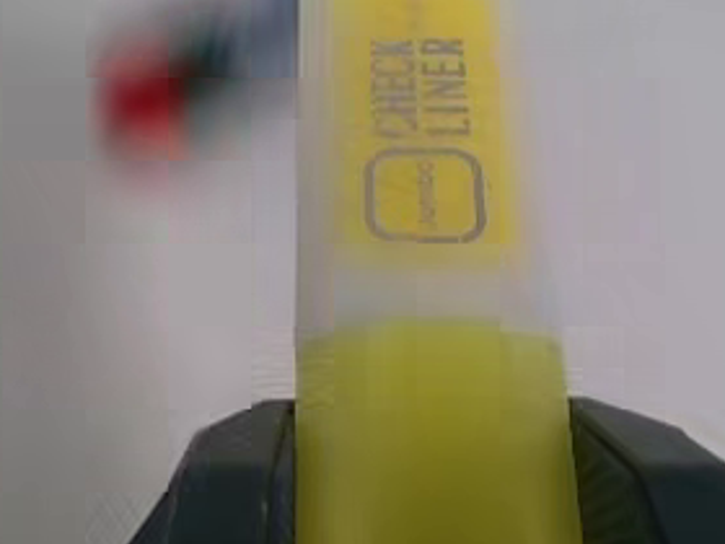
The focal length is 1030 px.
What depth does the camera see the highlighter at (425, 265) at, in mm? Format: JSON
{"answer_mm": 99}
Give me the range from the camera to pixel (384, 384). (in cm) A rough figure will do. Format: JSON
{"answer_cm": 9}
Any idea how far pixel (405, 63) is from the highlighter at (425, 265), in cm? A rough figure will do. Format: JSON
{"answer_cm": 3}
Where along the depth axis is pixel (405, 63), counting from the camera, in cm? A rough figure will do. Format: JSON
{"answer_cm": 12}
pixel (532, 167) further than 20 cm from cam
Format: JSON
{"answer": false}
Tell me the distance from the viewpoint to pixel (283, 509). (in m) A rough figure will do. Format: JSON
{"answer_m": 0.08}
